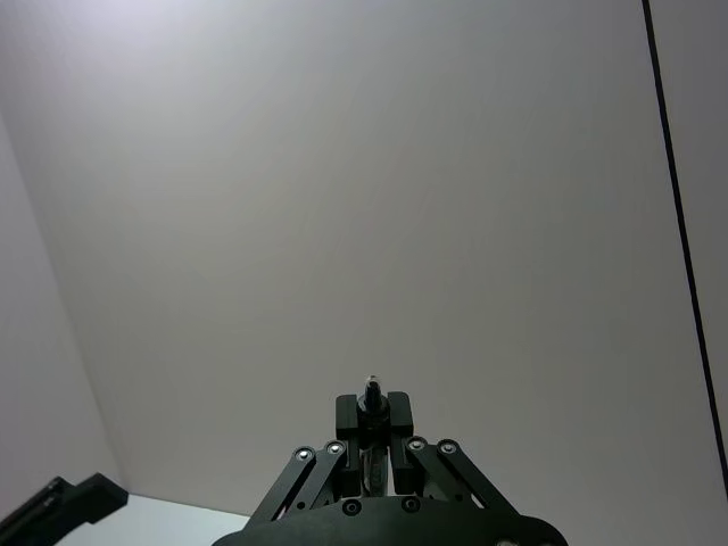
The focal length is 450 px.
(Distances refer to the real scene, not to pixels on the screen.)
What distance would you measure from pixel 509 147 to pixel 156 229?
0.49 meters

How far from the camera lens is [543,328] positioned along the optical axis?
424 millimetres

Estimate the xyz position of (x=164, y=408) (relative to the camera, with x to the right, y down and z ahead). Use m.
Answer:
(-0.335, 0.230, 0.757)

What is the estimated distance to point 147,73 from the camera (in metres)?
0.56

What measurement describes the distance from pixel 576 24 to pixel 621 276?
8.21 inches

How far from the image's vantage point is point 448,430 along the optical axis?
0.50 m

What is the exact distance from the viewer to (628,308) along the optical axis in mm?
384

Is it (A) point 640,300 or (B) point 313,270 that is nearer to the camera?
(A) point 640,300

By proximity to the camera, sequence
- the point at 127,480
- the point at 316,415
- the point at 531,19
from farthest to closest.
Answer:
1. the point at 127,480
2. the point at 316,415
3. the point at 531,19

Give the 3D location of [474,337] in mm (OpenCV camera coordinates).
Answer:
(116, 66, 460)

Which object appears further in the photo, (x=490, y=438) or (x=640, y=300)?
(x=490, y=438)

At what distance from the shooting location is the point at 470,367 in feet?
1.54

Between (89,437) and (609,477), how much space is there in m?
0.79

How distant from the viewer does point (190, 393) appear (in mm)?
710

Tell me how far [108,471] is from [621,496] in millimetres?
812

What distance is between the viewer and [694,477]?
0.39 m

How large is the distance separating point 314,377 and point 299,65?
14.59 inches

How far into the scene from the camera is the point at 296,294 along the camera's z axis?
56.0 centimetres

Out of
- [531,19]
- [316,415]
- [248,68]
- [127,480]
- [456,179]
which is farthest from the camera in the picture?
[127,480]

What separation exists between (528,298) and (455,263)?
3.03 inches

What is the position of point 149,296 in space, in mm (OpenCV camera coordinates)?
(-329, 35, 691)

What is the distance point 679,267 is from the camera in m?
0.36
